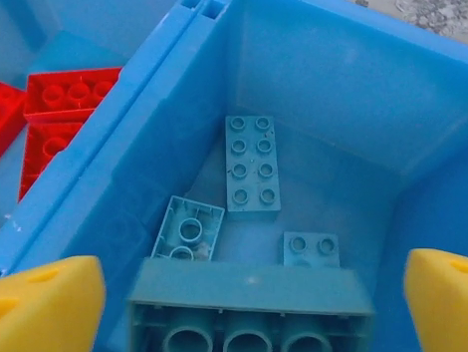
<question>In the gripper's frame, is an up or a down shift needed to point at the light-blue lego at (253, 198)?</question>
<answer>down</answer>
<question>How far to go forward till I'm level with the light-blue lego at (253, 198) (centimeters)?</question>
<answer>11.9 cm</answer>
